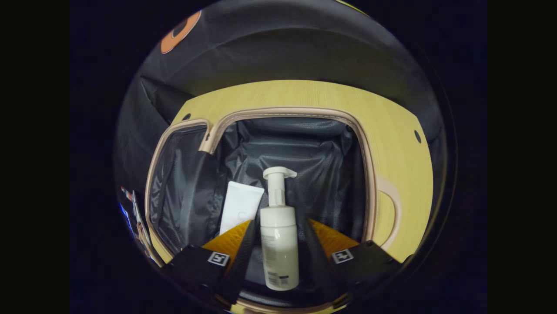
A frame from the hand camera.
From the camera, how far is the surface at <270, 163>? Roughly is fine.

0.21 metres

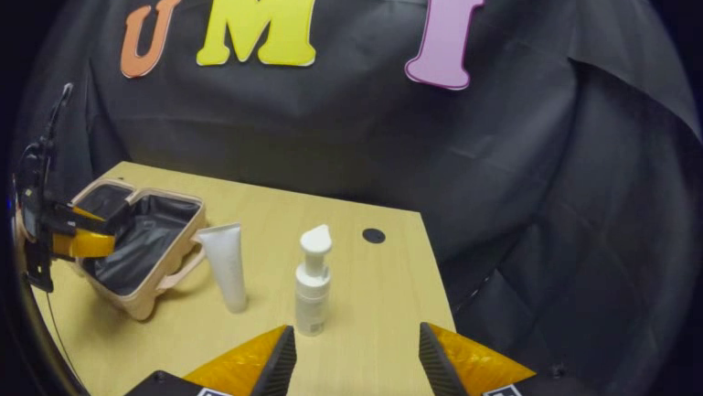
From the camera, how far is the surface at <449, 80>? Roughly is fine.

0.64 metres

